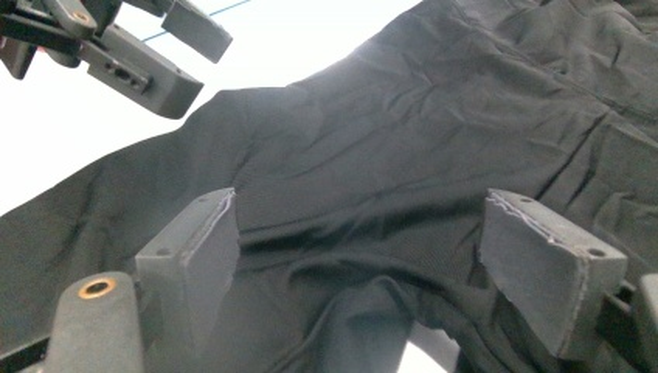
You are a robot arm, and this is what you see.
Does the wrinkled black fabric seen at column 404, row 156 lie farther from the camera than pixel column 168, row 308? Yes.
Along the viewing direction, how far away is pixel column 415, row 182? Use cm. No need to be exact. About 17 cm.
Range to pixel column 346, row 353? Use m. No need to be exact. About 0.13 m.
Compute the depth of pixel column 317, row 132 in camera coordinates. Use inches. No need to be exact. About 8 in.
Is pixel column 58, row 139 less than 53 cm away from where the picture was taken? Yes.
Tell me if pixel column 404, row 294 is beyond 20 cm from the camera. No.
